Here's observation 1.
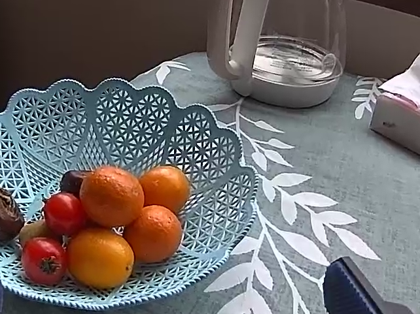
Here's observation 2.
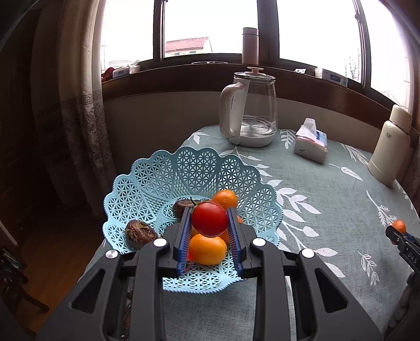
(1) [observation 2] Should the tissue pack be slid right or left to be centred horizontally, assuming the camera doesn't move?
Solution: left
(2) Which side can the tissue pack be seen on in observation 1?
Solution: right
